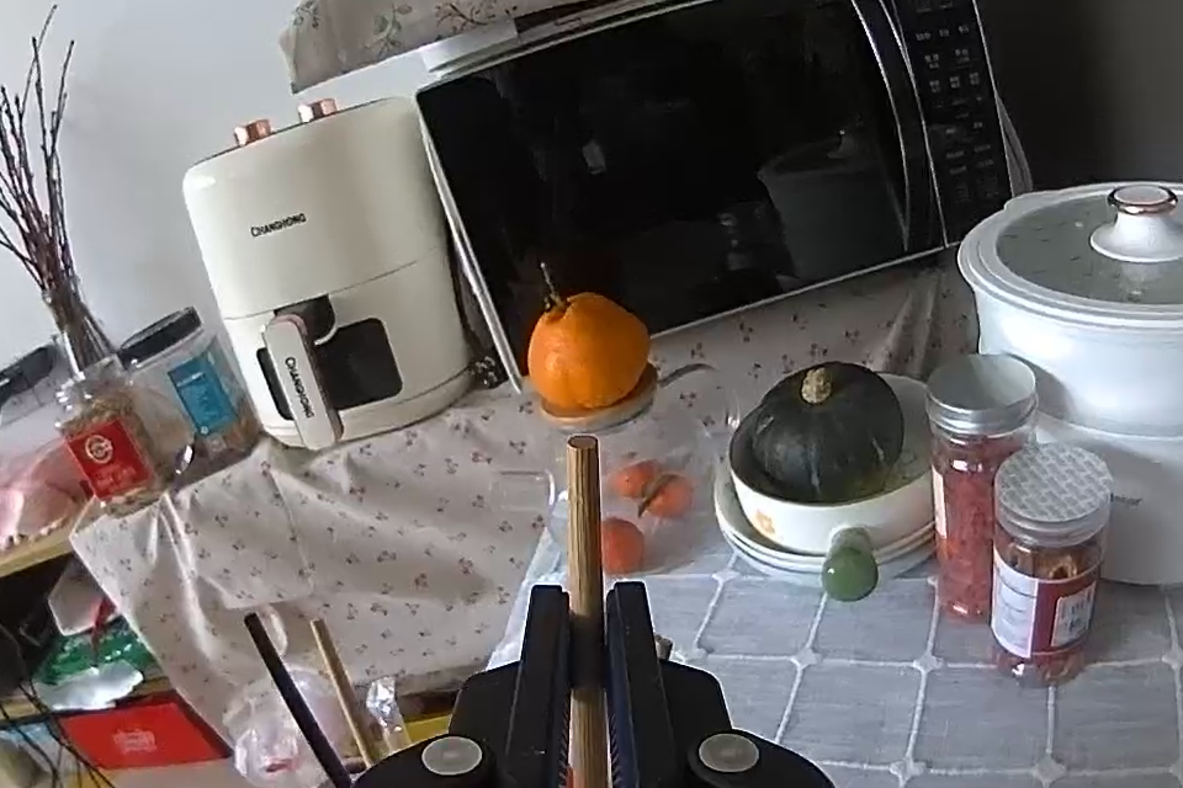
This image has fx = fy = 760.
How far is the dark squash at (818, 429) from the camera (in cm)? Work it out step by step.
Physical size ≈ 8.4 cm
Edges: (818, 365), (818, 502)
Apparent size = 502 - 365 = 137 px
Depth = focal length · physical size / apparent size = 760 · 8.4 / 137 = 46.6 cm
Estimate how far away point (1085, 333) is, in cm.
29.8
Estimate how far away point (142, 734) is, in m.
0.868
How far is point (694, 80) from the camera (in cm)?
50.5
